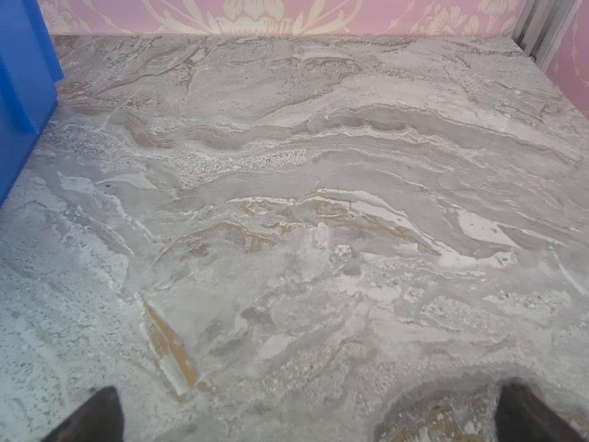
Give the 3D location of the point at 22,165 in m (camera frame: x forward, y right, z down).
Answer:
(0.254, -0.179, -0.035)

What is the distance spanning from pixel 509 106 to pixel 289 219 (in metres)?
0.23

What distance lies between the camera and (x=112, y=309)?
0.20 m

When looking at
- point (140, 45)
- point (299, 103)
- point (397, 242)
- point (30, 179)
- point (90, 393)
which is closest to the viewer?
point (90, 393)

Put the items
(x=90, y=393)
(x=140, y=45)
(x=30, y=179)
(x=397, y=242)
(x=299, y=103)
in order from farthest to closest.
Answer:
(x=140, y=45) > (x=299, y=103) > (x=30, y=179) > (x=397, y=242) > (x=90, y=393)

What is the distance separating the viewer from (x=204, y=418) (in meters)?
0.17

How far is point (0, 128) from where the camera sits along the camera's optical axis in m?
0.23

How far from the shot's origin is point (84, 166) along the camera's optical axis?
25.8 centimetres

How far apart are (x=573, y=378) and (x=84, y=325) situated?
234mm

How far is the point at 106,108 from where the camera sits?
0.980 feet

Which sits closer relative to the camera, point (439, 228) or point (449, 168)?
point (439, 228)

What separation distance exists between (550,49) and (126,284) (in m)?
0.49

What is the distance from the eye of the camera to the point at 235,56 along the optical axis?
357 millimetres

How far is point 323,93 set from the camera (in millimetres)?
324

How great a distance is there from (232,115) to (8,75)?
0.462 feet

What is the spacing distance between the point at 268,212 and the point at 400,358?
108 millimetres

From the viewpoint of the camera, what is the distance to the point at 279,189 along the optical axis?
25.2 centimetres

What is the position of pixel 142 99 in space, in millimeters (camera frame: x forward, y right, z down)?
(310, -124, -93)

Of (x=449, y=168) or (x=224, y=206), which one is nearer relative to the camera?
(x=224, y=206)

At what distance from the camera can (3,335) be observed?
18.7cm

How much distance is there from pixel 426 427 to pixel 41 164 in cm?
26.9

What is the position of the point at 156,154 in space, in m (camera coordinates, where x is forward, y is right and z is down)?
(0.269, -0.097, -0.045)

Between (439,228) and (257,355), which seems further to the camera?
(439,228)
